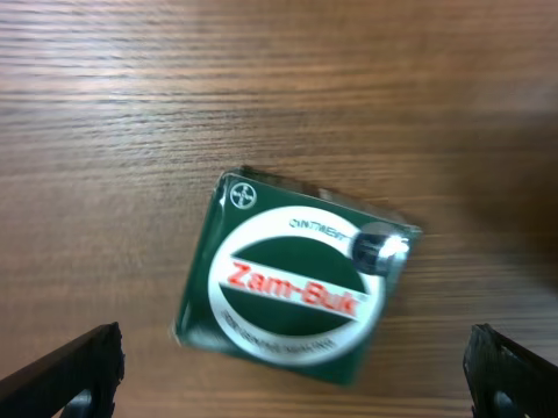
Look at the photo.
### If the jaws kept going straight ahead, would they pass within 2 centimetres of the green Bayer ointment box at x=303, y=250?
Yes

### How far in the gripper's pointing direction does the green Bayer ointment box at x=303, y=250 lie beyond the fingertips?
0.030 metres

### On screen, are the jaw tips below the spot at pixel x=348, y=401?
No

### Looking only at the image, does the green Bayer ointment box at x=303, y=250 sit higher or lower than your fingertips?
Higher

